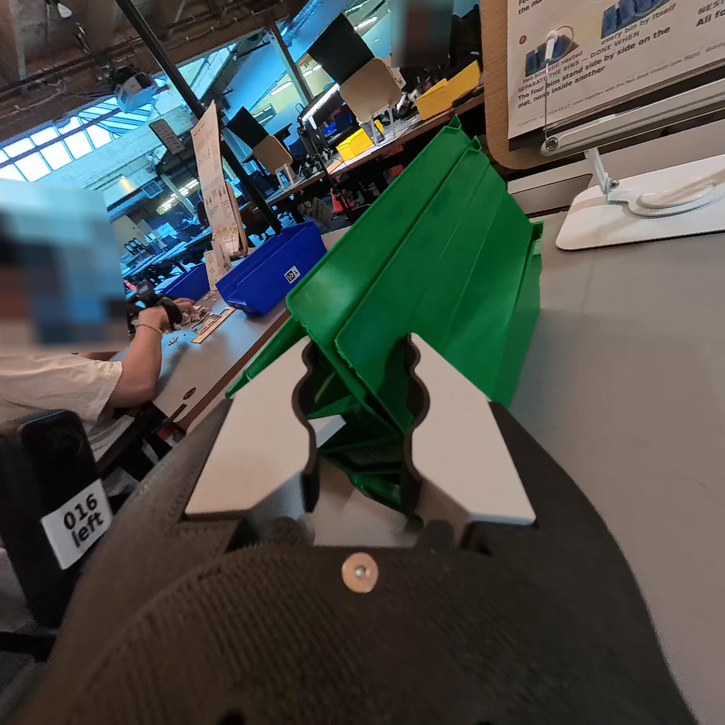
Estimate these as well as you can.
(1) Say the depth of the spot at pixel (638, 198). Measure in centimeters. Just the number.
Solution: 39.2
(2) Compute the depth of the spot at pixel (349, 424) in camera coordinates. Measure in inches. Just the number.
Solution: 6.0
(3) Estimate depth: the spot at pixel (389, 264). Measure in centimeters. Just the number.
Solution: 15.5
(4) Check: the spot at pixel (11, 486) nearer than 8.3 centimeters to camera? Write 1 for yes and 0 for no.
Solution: 0
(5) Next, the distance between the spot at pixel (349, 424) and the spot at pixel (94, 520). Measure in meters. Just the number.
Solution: 0.163
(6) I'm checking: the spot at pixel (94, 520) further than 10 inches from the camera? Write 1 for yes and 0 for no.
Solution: 0
